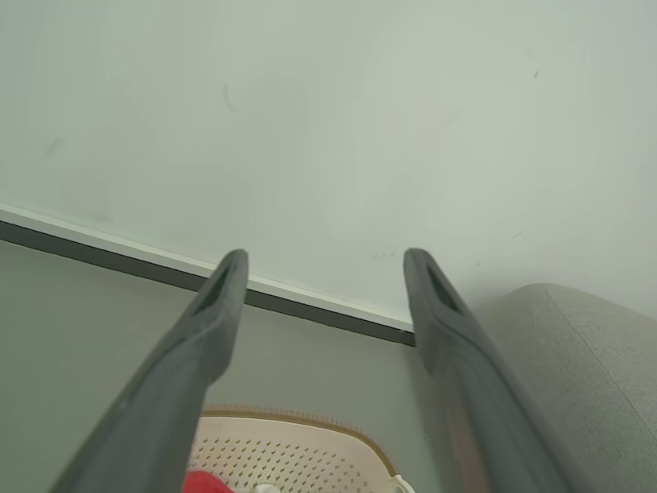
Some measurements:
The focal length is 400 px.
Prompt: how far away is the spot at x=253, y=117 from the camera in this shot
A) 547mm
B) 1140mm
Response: A

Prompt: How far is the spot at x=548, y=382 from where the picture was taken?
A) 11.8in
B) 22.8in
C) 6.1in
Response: B

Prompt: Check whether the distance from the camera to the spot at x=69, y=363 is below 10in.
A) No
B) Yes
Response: A

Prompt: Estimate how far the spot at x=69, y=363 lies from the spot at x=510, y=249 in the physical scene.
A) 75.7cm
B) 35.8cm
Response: A

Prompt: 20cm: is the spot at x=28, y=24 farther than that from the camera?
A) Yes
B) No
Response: A

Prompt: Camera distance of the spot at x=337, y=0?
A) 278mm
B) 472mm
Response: B

